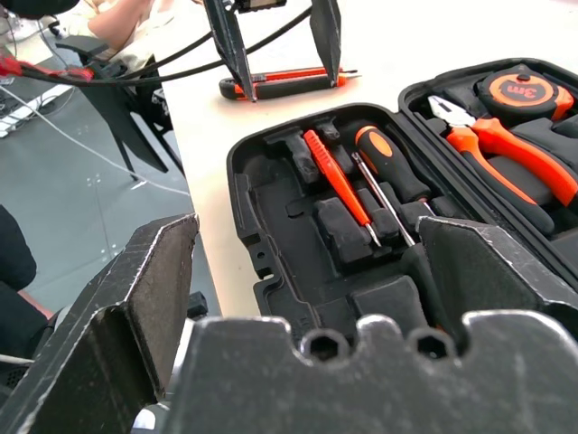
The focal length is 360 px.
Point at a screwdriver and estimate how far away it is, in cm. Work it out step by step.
Pixel: (386, 160)
Endpoints: (386, 180), (407, 162)
Size in pixels = √((407 − 386)² + (180 − 162)²) = 28 px
True size ≈ 2.0 cm
Distance = focal length × true size ÷ size in pixels = 360 × 2.0 ÷ 28 = 25.7 cm
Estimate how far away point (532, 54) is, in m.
0.358
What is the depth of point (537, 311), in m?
0.058
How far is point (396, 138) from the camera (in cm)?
27.6
